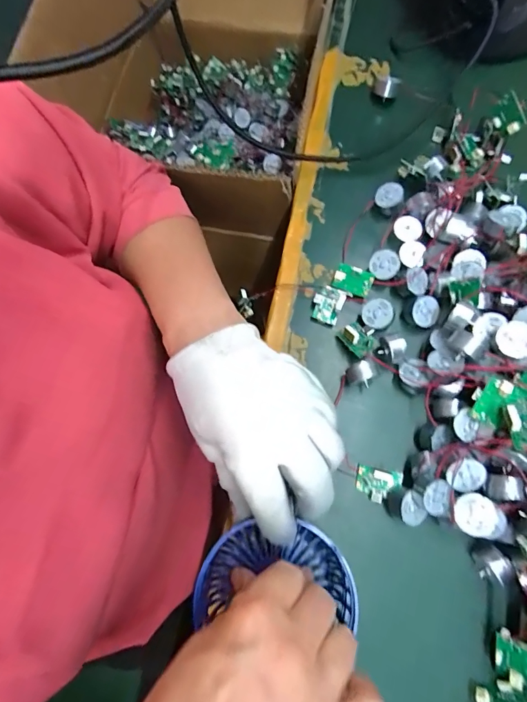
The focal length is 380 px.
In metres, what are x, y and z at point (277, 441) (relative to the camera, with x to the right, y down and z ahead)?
(0.007, 0.047, 0.198)

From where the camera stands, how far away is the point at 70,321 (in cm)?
21.6

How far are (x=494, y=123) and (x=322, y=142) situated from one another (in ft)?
0.488

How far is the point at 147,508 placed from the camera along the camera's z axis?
0.978 feet

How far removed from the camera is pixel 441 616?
27.5 cm

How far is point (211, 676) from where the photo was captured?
0.152 m

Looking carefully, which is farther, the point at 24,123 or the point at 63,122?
the point at 63,122

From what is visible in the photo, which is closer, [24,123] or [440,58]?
[24,123]

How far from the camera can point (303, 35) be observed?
0.570 m

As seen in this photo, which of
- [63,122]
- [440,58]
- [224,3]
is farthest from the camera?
[224,3]

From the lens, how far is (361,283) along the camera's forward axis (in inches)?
12.20

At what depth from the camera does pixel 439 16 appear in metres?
0.376

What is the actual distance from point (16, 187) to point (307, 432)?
7.72 inches

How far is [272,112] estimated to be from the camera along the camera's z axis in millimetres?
548

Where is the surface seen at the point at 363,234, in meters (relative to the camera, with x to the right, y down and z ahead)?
(0.090, -0.104, 0.344)

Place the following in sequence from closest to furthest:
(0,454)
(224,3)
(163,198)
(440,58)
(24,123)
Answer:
(0,454) < (24,123) < (163,198) < (440,58) < (224,3)

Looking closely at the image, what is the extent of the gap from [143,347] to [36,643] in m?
0.168

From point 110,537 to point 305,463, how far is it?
14.2cm

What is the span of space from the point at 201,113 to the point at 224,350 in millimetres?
520

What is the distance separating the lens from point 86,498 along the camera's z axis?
0.225 m

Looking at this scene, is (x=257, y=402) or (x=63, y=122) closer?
(x=257, y=402)

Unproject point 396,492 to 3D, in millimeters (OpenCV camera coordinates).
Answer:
(93, 99, 267)

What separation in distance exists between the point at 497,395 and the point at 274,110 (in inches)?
19.55
